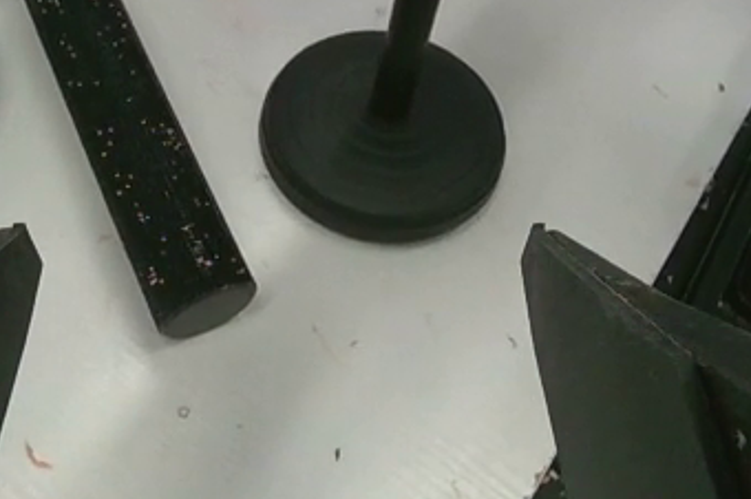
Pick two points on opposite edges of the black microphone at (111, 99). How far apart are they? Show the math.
Actual size: about 3.7 cm
Opposite edges: (71, 118), (158, 79)
Size in the image = sqrt((158 - 71)^2 + (118 - 79)^2) = 95 px
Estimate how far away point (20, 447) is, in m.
0.292
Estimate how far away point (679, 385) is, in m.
0.087
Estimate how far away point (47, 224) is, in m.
0.342
